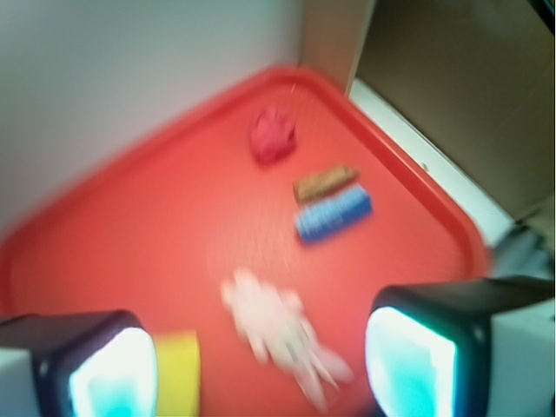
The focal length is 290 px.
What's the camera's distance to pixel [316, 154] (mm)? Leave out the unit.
293

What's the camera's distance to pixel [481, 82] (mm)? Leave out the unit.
219

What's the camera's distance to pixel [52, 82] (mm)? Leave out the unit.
213

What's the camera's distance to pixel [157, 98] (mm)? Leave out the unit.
275

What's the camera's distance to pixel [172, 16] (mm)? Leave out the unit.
227

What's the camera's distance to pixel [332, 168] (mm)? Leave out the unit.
272

